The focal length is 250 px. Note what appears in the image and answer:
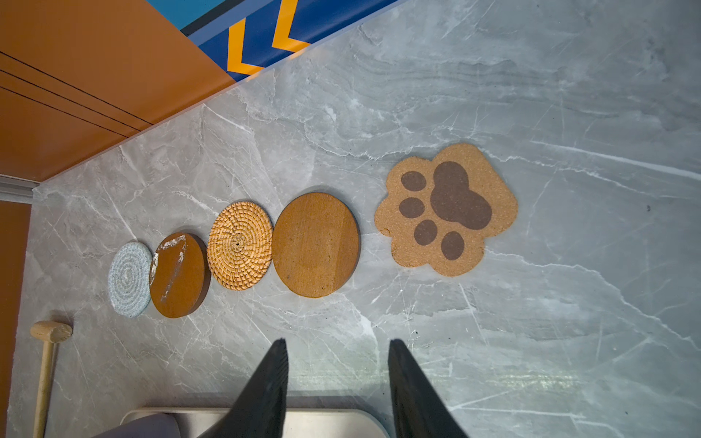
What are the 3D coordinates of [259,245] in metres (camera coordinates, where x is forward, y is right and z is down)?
(0.309, -0.106, 0.037)

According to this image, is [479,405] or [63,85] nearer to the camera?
[479,405]

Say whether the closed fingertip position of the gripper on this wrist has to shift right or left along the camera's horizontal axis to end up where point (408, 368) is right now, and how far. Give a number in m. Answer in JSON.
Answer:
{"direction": "right", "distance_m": 0.020}

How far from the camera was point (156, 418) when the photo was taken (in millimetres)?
304

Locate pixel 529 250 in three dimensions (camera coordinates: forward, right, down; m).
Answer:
(0.214, 0.162, 0.029)

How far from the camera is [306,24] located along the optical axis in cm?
33.4

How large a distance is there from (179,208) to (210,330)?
0.178 meters

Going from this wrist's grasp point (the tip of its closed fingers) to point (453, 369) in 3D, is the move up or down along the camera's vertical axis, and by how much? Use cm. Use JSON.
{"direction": "down", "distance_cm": 8.0}

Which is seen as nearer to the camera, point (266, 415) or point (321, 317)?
point (266, 415)

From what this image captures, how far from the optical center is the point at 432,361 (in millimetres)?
228

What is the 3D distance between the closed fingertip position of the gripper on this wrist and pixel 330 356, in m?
0.190

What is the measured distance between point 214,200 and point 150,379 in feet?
0.830

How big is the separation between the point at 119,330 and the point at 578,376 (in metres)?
0.570

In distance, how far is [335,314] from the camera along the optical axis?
267mm

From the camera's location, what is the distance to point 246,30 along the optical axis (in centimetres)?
33.0

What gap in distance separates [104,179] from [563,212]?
0.686m

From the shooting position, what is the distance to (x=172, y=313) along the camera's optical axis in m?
0.336

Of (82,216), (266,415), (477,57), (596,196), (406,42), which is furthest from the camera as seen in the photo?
(82,216)

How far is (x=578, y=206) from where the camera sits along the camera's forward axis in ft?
0.676

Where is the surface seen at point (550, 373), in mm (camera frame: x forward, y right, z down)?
(197, 167, 119)

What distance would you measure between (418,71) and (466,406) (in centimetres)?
31.1

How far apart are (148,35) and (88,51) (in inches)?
3.40

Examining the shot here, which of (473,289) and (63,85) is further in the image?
(63,85)

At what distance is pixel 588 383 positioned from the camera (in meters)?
0.188

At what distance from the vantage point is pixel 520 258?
215 millimetres

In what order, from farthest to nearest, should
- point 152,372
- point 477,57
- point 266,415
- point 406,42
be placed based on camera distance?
1. point 152,372
2. point 406,42
3. point 477,57
4. point 266,415

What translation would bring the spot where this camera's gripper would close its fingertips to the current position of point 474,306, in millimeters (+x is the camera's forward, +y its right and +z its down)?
(127, 118, 27)
